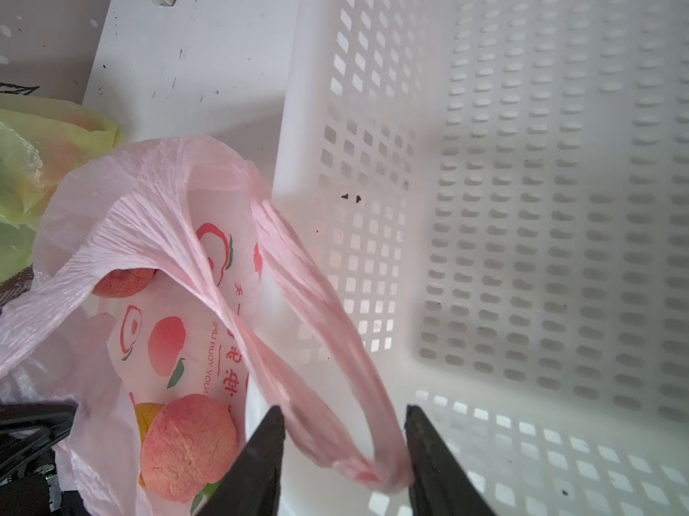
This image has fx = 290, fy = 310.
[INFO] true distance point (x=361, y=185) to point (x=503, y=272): 9.6 cm
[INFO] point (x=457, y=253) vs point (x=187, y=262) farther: point (x=457, y=253)
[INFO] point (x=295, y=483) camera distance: 10.8 cm
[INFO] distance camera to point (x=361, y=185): 15.5 cm
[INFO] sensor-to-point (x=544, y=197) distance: 16.6 cm
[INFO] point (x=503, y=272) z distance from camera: 17.1 cm
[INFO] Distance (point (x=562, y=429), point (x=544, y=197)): 11.4 cm
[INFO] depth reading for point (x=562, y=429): 14.7 cm
